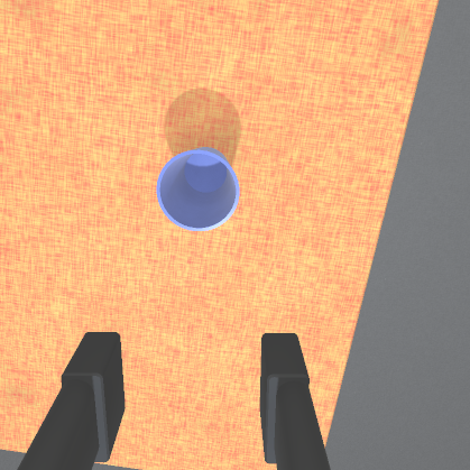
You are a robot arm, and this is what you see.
- What's the remaining forward stroke to the cup at (197, 190) in inches? Answer in JSON.
- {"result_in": 14.8}
- What's the remaining forward stroke to the surface at (293, 66) in inches? Answer in JSON.
- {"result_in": 14.8}
- What's the remaining forward stroke to the surface at (150, 298) in inches? Answer in JSON.
- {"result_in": 15.1}
- What's the remaining forward stroke to the surface at (212, 53) in inches? Answer in JSON.
- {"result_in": 14.9}
- Operator question: how far should I jog the arm left/right and up/down to center on the surface at (293, 66) in inches? Answer in JSON. Positive means right and up.
- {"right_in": 2.9, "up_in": 3.7}
- What direction, left or right, puts the gripper in line with the surface at (150, 298)? Answer in JSON.
- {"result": "left"}
